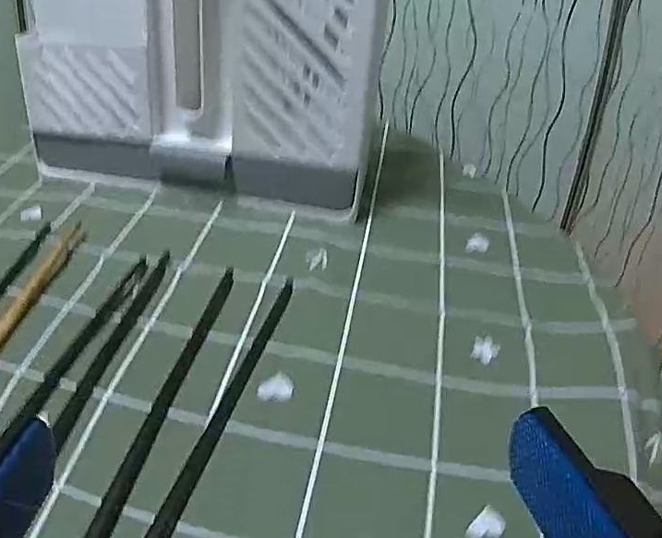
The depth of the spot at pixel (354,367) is 26.6cm.
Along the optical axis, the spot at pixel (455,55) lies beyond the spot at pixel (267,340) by 32.9cm.
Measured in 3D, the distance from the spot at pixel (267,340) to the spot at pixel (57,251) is 13.8cm.
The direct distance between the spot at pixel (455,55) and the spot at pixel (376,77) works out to 33.5cm.
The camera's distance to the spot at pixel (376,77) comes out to 31.7cm.
